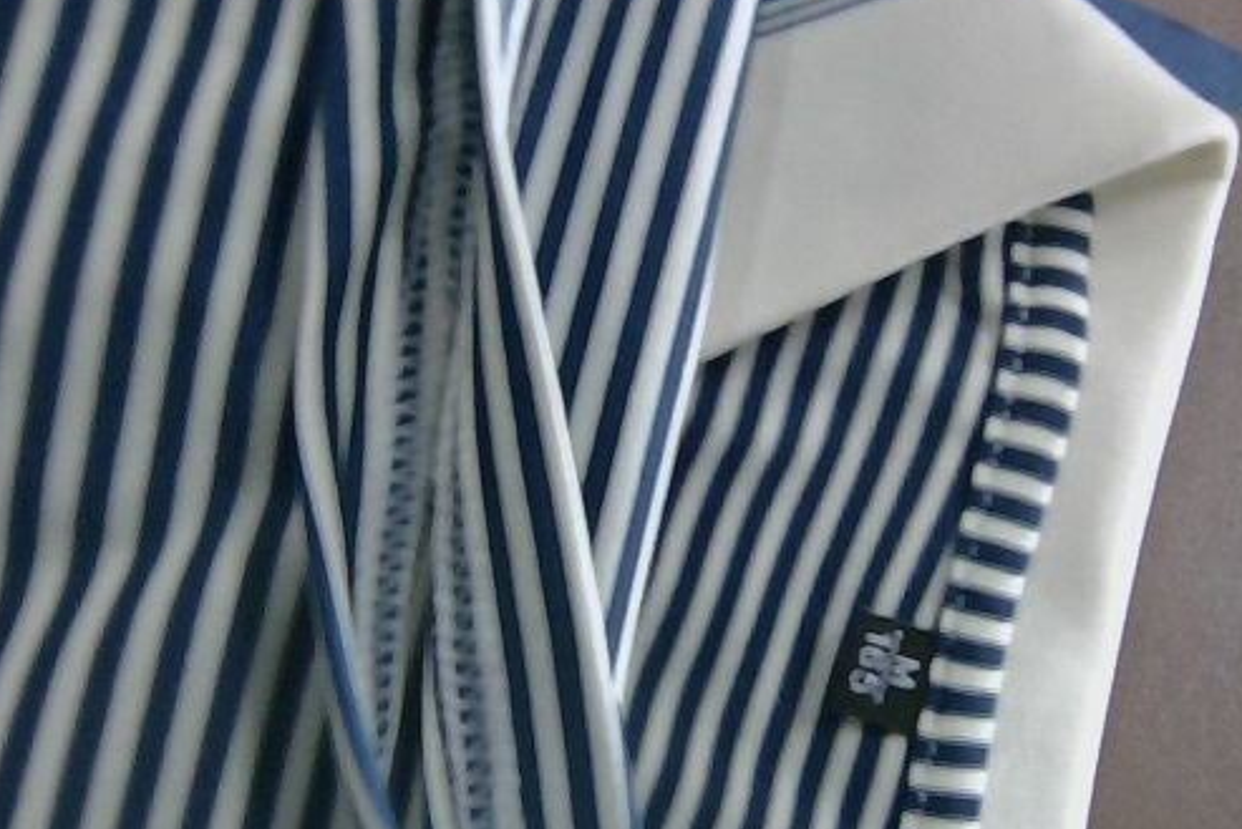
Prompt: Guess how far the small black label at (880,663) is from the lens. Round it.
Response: Looks like 16 cm.

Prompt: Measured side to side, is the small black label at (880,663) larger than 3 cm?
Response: no

